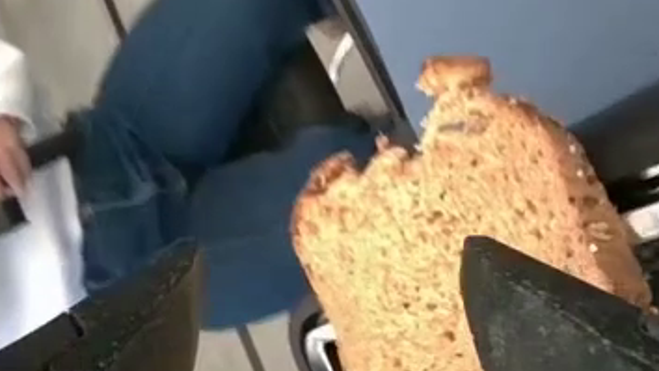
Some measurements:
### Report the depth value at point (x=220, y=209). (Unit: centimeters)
About 73.8 cm.

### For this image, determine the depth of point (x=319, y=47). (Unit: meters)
About 0.757 m.

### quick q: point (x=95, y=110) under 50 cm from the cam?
No.

